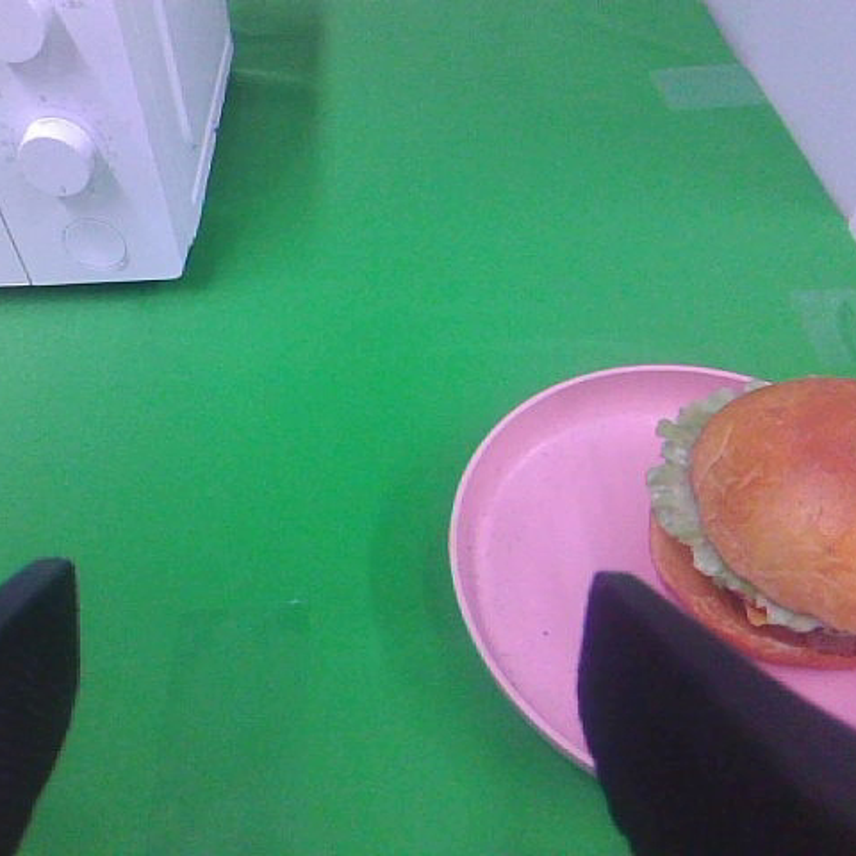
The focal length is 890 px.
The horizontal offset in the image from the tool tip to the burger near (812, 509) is 157 mm right.
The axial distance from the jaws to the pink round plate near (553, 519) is 256 mm.
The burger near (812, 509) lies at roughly 293 mm from the camera.
